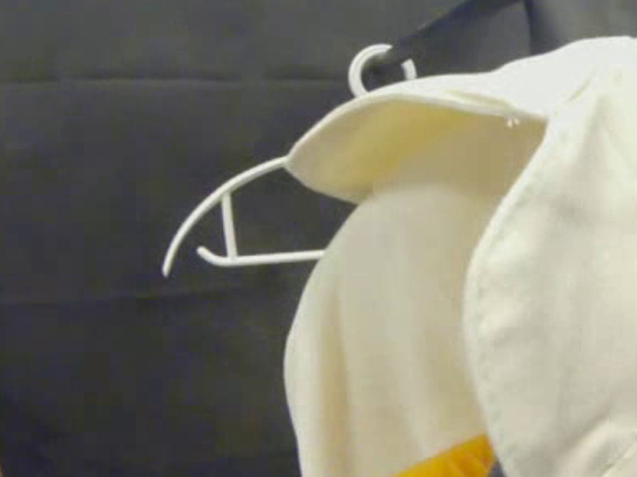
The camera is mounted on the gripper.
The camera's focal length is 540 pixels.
Measured from the camera, the farther of point (631, 461) and point (230, 271) is point (230, 271).
Looking at point (582, 336) and point (253, 131), what sits nearer the lens is point (582, 336).
For point (554, 246) versus point (220, 390), the deeper object is point (220, 390).
Looking through the camera, point (253, 54) is about 0.949 m away.
Point (253, 54) lies at a distance from point (253, 131) of about 0.160 m.
